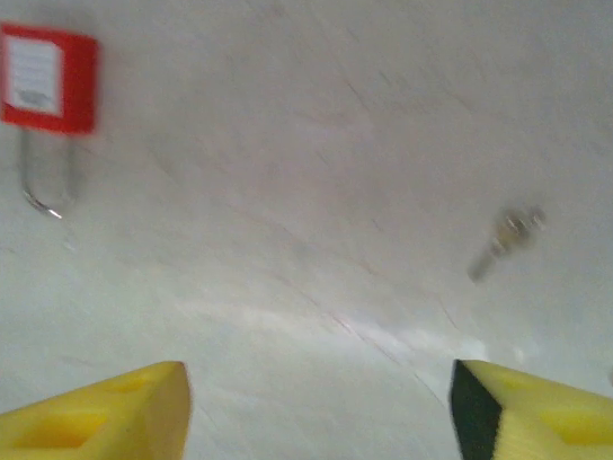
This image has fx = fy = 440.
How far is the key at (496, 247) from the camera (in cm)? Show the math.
Physical size: about 4.0 cm
Edges: (471, 277), (533, 205)
Size in pixels = sqrt((533 - 471)^2 + (277 - 205)^2) = 95 px
Depth = focal length * physical size / size in pixels = 440 * 4.0 / 95 = 18.5 cm
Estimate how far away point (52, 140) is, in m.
0.225
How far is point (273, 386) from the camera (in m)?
0.226
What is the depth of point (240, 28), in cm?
19.3
